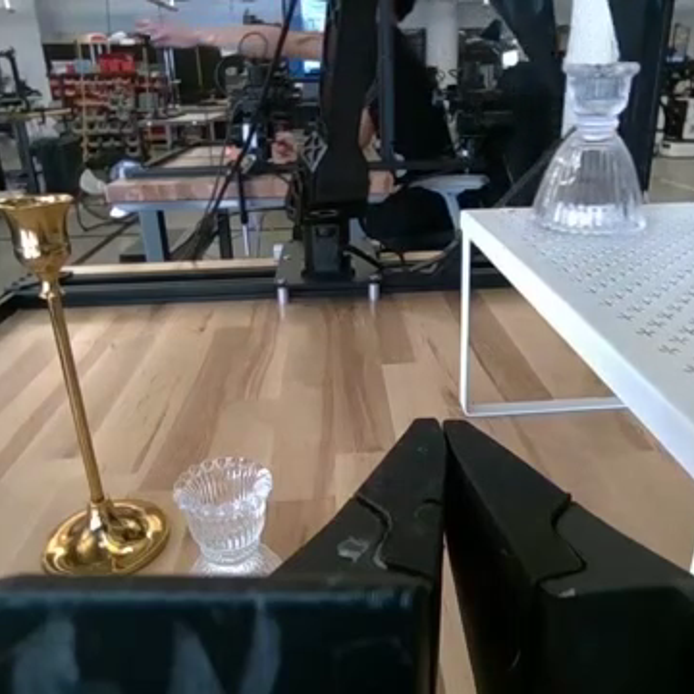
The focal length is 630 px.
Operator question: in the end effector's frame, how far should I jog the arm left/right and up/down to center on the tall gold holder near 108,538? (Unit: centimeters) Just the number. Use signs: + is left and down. +16.3, +15.8
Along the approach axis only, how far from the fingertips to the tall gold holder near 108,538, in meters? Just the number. 0.189
